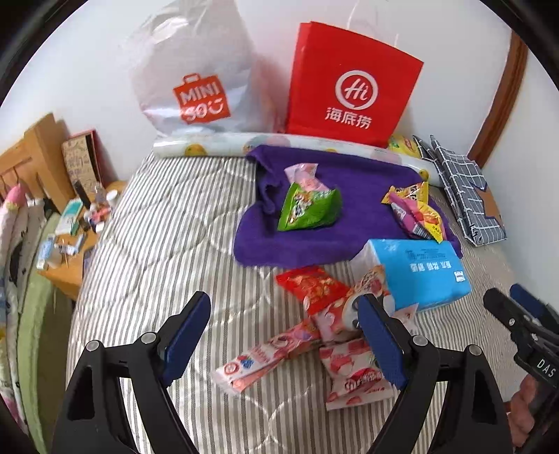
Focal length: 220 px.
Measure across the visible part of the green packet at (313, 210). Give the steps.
Real span ≈ 7.5 cm
Opposite edges: (283, 206), (339, 214)
Apparent span = √((339 - 283)² + (214 - 206)²) = 57 px
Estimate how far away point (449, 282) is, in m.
0.20
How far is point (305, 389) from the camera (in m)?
0.17
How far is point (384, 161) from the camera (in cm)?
38.7
